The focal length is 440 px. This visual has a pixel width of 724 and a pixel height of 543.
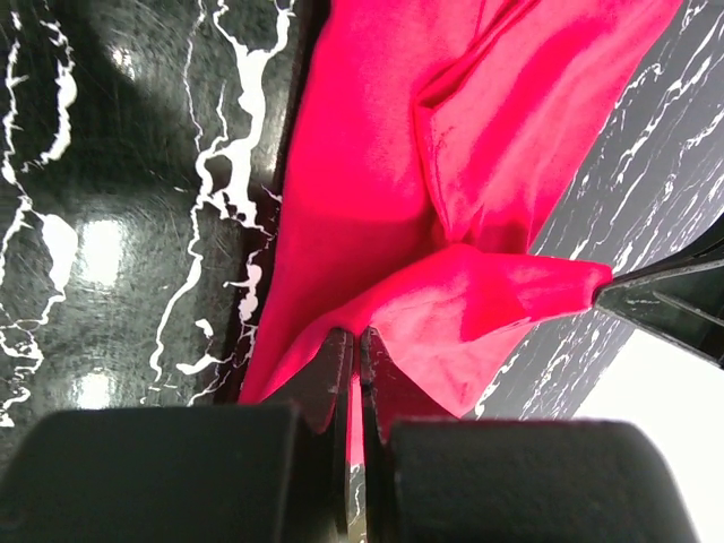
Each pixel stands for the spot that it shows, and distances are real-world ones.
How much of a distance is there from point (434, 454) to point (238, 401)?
208 mm

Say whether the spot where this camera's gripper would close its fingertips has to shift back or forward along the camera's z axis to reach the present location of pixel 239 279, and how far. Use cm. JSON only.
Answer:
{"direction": "forward", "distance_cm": 3.3}

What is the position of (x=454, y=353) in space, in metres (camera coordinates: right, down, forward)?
(0.054, 0.047, 0.265)

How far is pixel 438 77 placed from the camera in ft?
0.600

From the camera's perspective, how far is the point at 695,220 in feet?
1.800

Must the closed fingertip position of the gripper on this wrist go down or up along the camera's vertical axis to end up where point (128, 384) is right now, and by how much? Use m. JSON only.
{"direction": "down", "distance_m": 0.025}

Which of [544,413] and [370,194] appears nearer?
[370,194]

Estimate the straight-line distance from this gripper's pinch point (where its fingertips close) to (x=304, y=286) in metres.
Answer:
0.056

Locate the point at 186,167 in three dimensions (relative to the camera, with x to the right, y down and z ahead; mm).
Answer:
(-58, -35, 144)

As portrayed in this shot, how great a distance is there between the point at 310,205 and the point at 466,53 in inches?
3.61

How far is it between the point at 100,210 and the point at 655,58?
0.331m

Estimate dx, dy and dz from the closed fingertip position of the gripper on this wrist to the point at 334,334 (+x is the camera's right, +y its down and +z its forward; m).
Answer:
(-0.007, -0.002, -0.021)

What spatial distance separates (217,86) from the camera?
0.136 meters

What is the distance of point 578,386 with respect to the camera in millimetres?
665

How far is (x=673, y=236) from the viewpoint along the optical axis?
1.741 feet

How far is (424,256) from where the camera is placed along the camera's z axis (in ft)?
0.768

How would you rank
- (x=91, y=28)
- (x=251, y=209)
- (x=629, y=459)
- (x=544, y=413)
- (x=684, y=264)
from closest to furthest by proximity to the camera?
(x=629, y=459) < (x=91, y=28) < (x=251, y=209) < (x=684, y=264) < (x=544, y=413)

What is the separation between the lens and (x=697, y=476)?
689 millimetres

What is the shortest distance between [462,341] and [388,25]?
0.165m

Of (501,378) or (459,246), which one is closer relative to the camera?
(459,246)

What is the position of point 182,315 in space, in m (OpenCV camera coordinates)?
(-0.072, 0.016, 0.175)

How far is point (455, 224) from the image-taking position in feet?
0.744

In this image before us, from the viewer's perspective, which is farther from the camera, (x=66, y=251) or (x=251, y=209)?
(x=251, y=209)

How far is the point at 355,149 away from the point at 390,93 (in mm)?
25

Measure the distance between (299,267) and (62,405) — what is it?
0.341ft

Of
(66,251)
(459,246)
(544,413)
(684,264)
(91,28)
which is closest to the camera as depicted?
(91,28)

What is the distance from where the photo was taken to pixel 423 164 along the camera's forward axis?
0.199m
